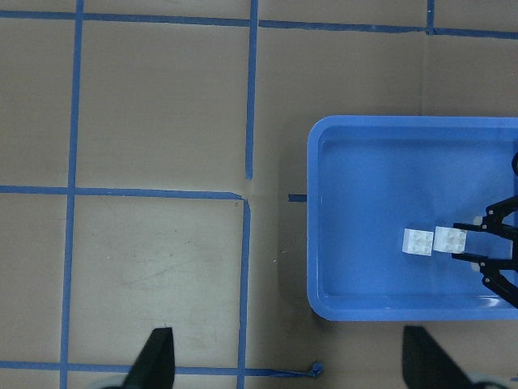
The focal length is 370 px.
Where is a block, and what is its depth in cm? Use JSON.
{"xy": [418, 241], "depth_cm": 49.7}
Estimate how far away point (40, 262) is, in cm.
51.9
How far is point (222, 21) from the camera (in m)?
0.529
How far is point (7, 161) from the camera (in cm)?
52.1
